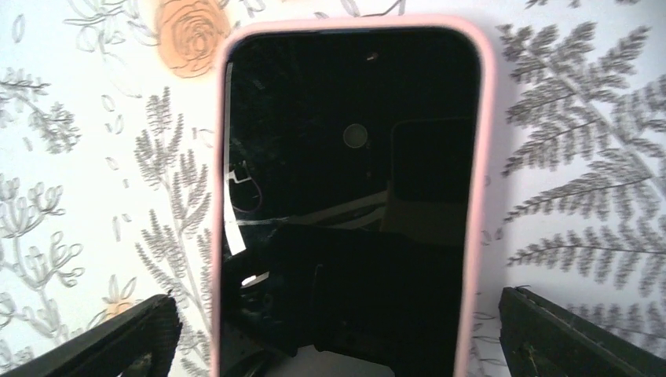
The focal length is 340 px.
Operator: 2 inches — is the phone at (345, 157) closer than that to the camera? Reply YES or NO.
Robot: NO.
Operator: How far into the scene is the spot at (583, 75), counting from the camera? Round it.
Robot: ~9 centimetres.
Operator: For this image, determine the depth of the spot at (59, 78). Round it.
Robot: ~12 centimetres.
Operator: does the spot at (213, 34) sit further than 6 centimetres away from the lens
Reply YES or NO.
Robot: YES.
